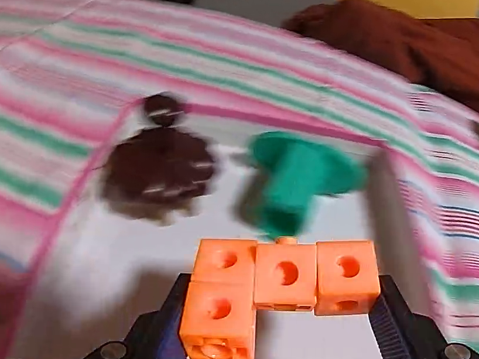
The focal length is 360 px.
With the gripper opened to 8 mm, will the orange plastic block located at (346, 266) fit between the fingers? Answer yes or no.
No

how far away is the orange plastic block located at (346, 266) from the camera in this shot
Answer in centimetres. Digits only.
11

